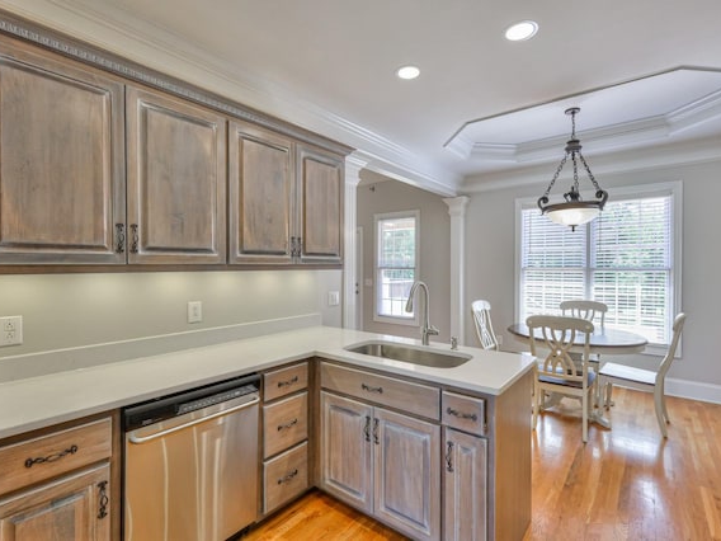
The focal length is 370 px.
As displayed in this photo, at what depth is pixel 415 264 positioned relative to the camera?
5819 millimetres

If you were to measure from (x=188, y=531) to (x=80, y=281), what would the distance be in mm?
1300

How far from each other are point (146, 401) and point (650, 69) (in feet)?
11.3

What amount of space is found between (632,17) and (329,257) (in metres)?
2.21

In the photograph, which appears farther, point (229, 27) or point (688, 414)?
point (688, 414)

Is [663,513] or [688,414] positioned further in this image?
[688,414]

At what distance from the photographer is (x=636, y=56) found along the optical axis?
2199 mm

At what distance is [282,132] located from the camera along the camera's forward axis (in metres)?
2.38

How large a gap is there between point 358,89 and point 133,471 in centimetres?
257

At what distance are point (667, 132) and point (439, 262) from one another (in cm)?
298

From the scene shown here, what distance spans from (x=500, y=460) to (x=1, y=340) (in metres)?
2.25

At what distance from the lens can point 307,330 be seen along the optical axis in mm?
2896

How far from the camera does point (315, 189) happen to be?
8.57 feet

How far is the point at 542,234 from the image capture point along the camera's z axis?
4.68m

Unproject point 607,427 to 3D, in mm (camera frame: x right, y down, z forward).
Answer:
(2159, 1367, 3139)

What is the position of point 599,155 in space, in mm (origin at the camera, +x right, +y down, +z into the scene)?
(2767, -1326, 4152)

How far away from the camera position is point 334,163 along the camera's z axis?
275 centimetres

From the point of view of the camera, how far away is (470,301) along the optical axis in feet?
17.6

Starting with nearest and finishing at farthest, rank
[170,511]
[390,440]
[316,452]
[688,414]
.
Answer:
1. [170,511]
2. [390,440]
3. [316,452]
4. [688,414]

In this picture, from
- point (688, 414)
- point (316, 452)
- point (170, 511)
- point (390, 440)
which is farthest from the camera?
point (688, 414)

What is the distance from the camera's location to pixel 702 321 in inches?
147

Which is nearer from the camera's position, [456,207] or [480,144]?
[480,144]

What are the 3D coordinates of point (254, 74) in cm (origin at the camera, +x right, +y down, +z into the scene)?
(-69, -128, 241)
